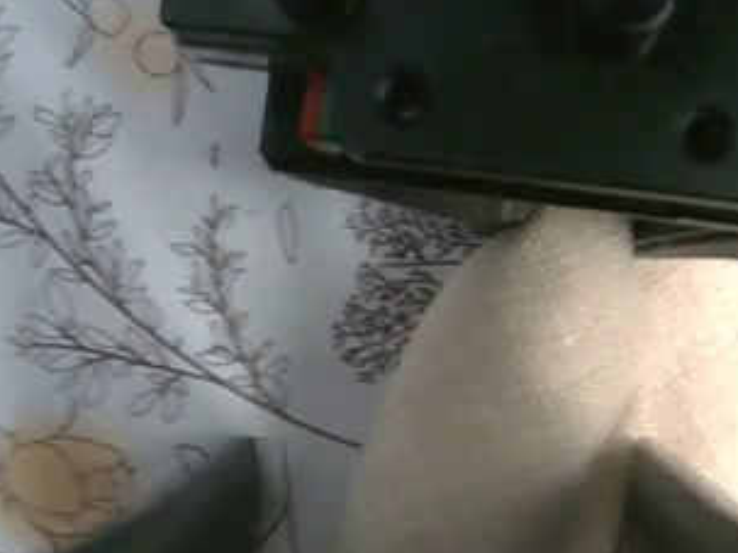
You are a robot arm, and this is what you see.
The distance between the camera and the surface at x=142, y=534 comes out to 10.2 cm.
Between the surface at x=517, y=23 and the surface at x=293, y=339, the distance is 9.7 cm.
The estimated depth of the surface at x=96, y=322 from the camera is 15.0 cm.
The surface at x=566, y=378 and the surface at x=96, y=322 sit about 7.4 cm from each other.
